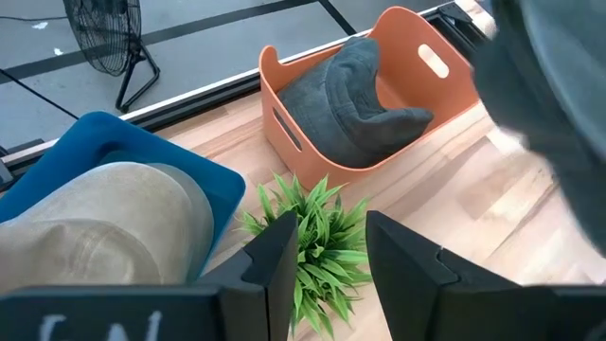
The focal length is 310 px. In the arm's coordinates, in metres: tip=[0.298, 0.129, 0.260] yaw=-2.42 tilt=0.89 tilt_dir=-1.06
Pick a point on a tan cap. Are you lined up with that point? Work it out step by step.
Tan cap: pixel (90, 236)
Going straight down, the gripper lands at: (253, 307)
Error right in the picture: about -0.132 m
Error up in the picture: about 0.031 m
Picture right, in the arm's axes = (cos(yaw), sin(yaw)) = (cos(-2.42), sin(-2.42)) = (-0.751, -0.661)
Picture up, in the arm's axes = (-sin(yaw), cos(yaw)) = (0.661, -0.751)
Move = error right * picture right + error up * picture up = -0.132 * (-0.751, -0.661) + 0.031 * (0.661, -0.751) = (0.120, 0.064) m
New position = tip + move = (0.298, 0.129) + (0.120, 0.064) = (0.418, 0.193) m
Distance to move = sqrt(0.120^2 + 0.064^2) = 0.136 m
Lined up (within 0.02 m)? 0.136 >= 0.02, so no
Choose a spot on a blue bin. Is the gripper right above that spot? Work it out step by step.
Blue bin: pixel (142, 151)
Going straight down, the gripper lands at: (253, 307)
Error right in the picture: about -0.146 m
Error up in the picture: about 0.161 m
Picture right, in the arm's axes = (cos(yaw), sin(yaw)) = (cos(-2.42), sin(-2.42)) = (-0.751, -0.661)
Picture up, in the arm's axes = (-sin(yaw), cos(yaw)) = (0.661, -0.751)
Move = error right * picture right + error up * picture up = -0.146 * (-0.751, -0.661) + 0.161 * (0.661, -0.751) = (0.216, -0.024) m
New position = tip + move = (0.298, 0.129) + (0.216, -0.024) = (0.514, 0.105) m
Distance to move = sqrt(0.216^2 + (-0.024)^2) = 0.217 m
Lined up (within 0.02 m)? 0.217 >= 0.02, so no
